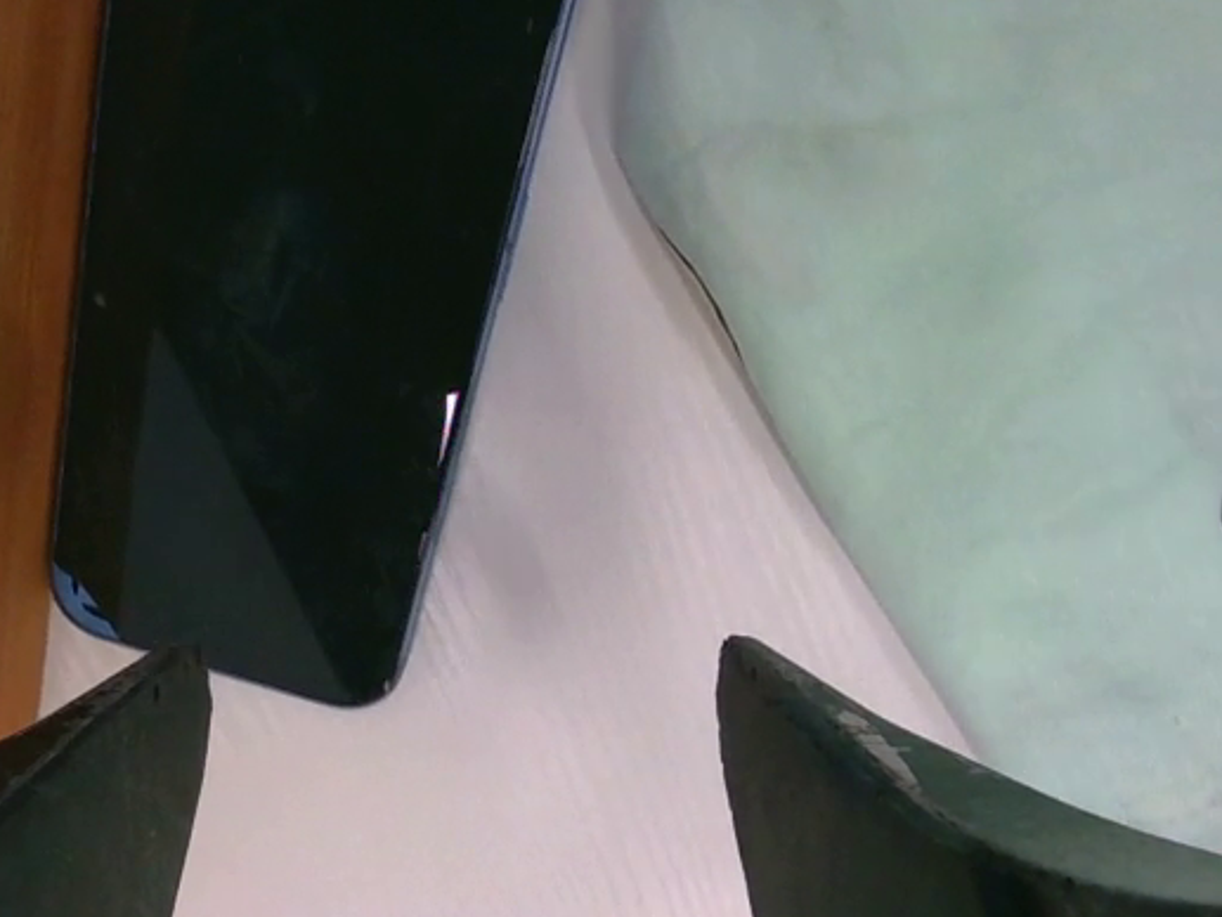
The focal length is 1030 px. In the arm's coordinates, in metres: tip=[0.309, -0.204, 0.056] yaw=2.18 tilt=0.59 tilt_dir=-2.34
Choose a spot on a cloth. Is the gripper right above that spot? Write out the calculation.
Cloth: pixel (1050, 190)
Spot straight below the gripper: (490, 561)
Gap right in the image ≈ 0.084 m
Gap up in the image ≈ 0.065 m
Image right, in the arm's axes = (cos(yaw), sin(yaw)) = (cos(2.18), sin(2.18)) = (-0.572, 0.820)
Image up, in the arm's axes = (-sin(yaw), cos(yaw)) = (-0.820, -0.572)
Move = gap right · image right + gap up · image up = 0.084 · (-0.572, 0.820) + 0.065 · (-0.820, -0.572) = (-0.101, 0.032) m
Target = tip + move = (0.309, -0.204) + (-0.101, 0.032) = (0.208, -0.172) m
Distance to move = √((-0.101)² + 0.032²) = 0.106 m
Lined up (within 0.02 m)? 0.106 ≥ 0.02, so no
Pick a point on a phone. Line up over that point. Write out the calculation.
Phone: pixel (320, 102)
Spot straight below the gripper: (490, 561)
Gap right in the image ≈ -0.026 m
Gap up in the image ≈ 0.079 m
Image right, in the arm's axes = (cos(yaw), sin(yaw)) = (cos(2.18), sin(2.18)) = (-0.572, 0.820)
Image up, in the arm's axes = (-sin(yaw), cos(yaw)) = (-0.820, -0.572)
Move = gap right · image right + gap up · image up = -0.026 · (-0.572, 0.820) + 0.079 · (-0.820, -0.572) = (-0.050, -0.067) m
Target = tip + move = (0.309, -0.204) + (-0.050, -0.067) = (0.259, -0.271) m
Distance to move = √((-0.050)² + (-0.067)²) = 0.084 m
Lined up to begin with (within 0.02 m)? 0.084 ≥ 0.02, so no
